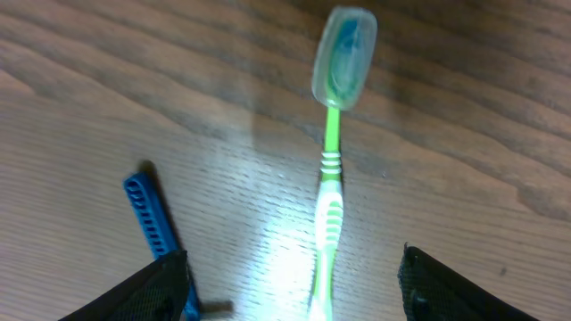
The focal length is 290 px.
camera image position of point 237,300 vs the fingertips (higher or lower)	lower
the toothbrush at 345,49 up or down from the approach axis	up
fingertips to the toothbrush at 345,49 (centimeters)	8
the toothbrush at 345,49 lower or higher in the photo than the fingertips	higher
